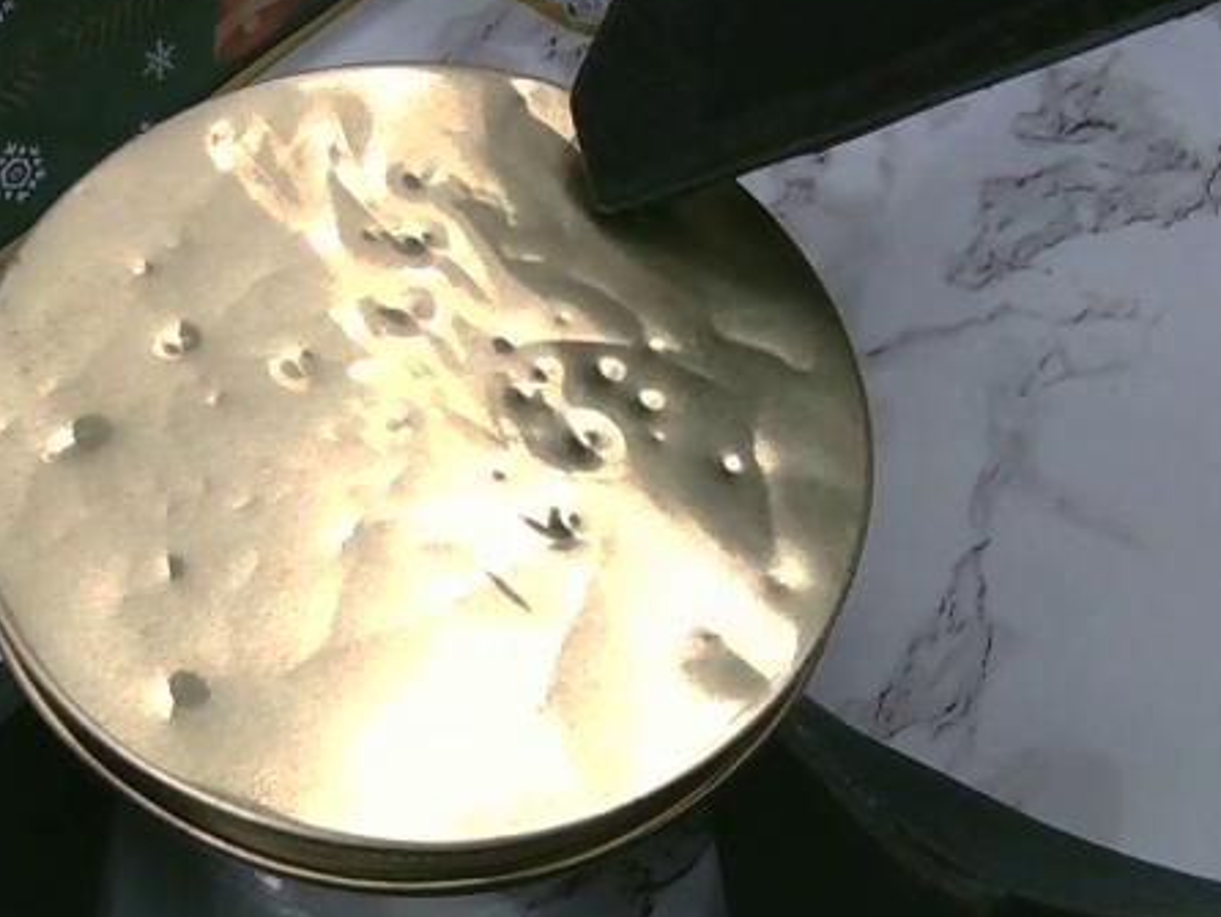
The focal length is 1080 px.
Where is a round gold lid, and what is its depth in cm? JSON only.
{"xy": [414, 499], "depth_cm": 9.1}
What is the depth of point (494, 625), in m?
0.09
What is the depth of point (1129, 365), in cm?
18.2
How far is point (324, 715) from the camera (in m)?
0.08
